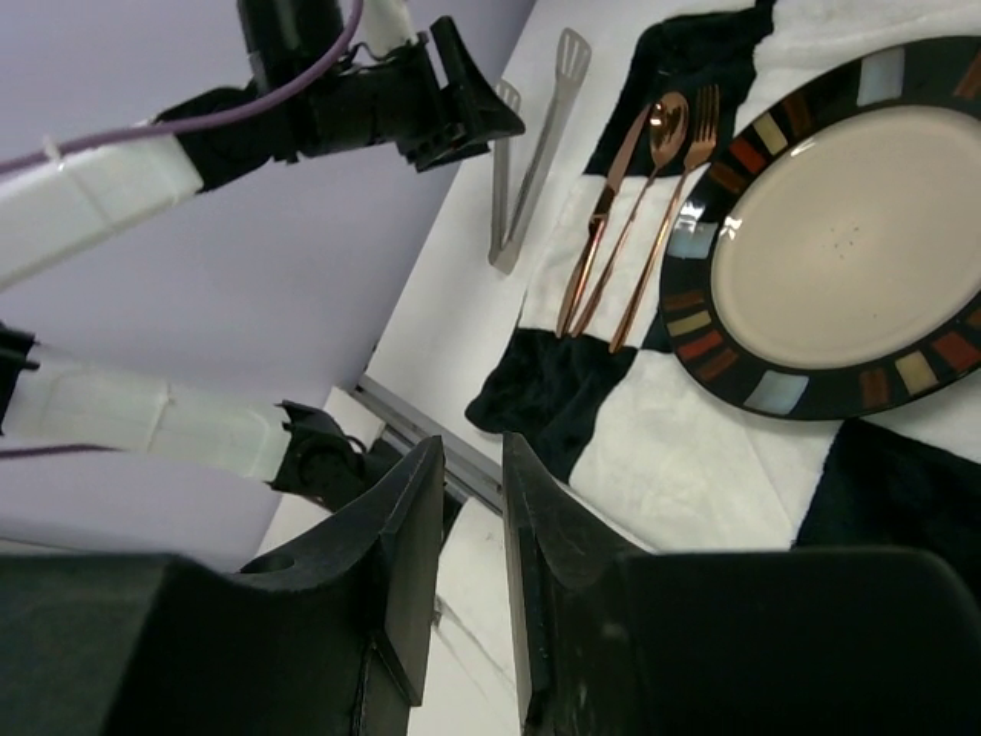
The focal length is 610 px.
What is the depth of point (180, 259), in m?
0.711
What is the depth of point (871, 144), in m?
0.342
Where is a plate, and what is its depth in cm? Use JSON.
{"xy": [822, 267], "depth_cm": 34.2}
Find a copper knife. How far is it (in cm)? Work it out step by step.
Pixel: (618, 169)
Edges: (556, 336), (641, 111)
Span in the image = √((641 − 556)² + (336 − 111)²) = 241 px
Actual span ≈ 21.0 cm
Depth = focal length × actual span / span in the image = 610 × 21.0 / 241 = 53.2 cm
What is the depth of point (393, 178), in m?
0.819
